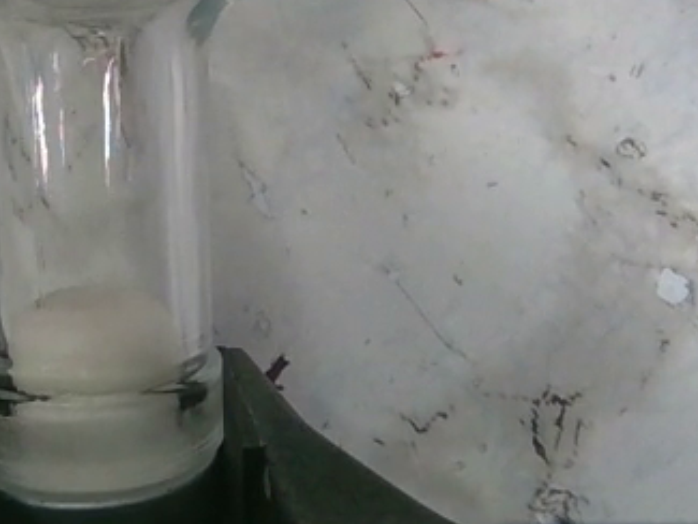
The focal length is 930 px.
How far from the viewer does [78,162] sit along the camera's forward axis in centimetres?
11.8

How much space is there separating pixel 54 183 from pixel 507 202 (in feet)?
0.25

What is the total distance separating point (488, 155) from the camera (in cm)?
15.7

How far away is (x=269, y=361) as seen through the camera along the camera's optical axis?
165mm

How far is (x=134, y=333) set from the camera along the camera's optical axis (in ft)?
0.39

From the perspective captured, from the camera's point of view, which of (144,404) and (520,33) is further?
(520,33)

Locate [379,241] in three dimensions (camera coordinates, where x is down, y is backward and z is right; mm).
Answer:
(-3, -160, 4)

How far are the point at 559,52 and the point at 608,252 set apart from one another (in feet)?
0.11

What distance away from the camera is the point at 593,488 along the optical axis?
168mm

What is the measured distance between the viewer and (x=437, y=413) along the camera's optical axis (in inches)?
6.53

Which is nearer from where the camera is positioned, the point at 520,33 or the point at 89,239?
the point at 89,239

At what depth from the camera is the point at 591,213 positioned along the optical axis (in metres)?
0.16

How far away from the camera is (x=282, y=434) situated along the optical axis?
4.09 inches

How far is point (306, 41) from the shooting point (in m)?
0.15

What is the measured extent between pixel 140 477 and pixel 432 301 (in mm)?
65

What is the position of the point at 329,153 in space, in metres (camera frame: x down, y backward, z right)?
(-0.018, -0.157, -0.004)

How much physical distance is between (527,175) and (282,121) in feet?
0.13

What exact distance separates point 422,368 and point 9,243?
75 millimetres

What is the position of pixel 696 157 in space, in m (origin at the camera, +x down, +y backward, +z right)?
(-0.016, -0.157, 0.052)

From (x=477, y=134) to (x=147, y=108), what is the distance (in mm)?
58

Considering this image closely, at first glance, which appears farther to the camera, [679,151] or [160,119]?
[679,151]
